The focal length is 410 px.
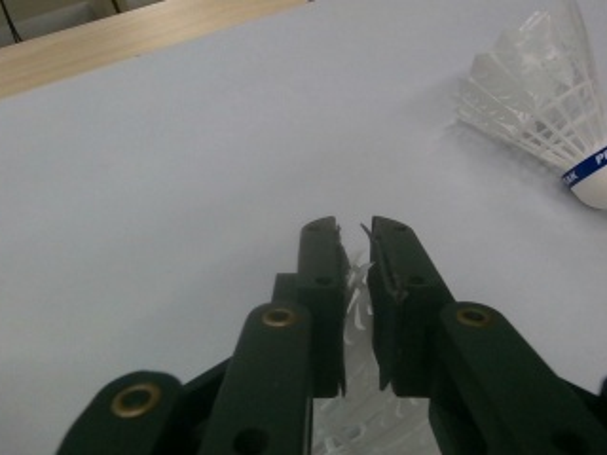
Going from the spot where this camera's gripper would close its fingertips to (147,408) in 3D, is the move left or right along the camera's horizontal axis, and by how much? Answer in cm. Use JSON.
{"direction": "left", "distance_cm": 3.4}

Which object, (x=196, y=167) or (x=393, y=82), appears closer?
(x=196, y=167)

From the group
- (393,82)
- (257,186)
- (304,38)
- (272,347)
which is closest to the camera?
(272,347)

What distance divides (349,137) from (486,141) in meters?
0.066

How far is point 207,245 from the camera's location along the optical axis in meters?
0.170

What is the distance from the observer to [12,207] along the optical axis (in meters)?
0.186

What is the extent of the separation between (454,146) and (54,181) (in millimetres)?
189

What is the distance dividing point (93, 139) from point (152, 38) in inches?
5.09

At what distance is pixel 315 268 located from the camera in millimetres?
85

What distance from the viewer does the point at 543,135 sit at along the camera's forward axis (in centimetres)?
16.5

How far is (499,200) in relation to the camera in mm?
175

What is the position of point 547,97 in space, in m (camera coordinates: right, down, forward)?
(0.096, -0.051, 0.159)

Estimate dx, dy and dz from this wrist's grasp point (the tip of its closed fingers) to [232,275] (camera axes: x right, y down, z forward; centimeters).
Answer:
(-4.0, 1.1, 4.8)

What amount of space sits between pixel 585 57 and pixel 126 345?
0.675ft

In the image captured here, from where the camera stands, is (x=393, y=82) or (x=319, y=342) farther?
(x=393, y=82)

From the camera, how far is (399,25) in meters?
0.256

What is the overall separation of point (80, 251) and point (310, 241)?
0.396ft

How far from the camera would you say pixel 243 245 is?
0.554 feet

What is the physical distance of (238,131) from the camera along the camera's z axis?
207mm

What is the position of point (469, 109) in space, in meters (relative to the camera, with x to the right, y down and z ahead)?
(0.074, -0.053, 0.181)

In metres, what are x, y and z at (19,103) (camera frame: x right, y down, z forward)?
(-0.155, -0.068, 0.228)

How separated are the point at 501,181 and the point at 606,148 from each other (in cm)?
4.0

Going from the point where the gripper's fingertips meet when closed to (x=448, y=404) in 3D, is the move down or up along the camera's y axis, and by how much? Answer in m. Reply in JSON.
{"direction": "down", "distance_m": 0.022}

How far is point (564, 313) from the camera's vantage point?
0.145m

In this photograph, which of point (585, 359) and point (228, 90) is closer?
point (585, 359)

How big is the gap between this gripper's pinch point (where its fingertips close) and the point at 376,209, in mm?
67

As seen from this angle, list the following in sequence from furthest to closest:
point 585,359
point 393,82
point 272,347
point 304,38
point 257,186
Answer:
1. point 304,38
2. point 393,82
3. point 257,186
4. point 585,359
5. point 272,347
